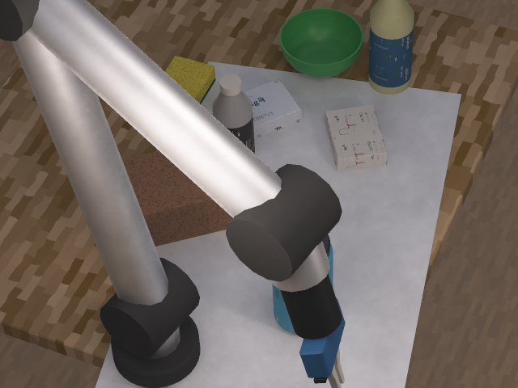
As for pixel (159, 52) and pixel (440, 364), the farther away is pixel (440, 364).
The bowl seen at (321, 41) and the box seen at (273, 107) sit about 0.2m from each other.
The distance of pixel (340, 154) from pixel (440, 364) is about 0.9m.
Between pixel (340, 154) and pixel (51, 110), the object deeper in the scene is pixel (340, 154).
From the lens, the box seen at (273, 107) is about 2.3m away.
